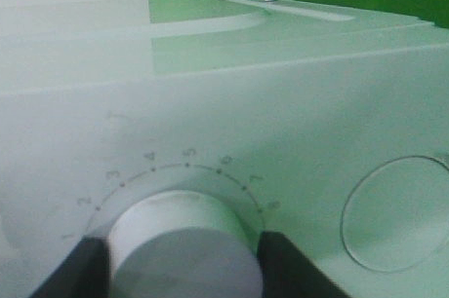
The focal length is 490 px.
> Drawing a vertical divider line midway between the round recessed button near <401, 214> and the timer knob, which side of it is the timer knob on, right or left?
left
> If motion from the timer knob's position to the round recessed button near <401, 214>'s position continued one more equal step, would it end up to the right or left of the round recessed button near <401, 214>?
right
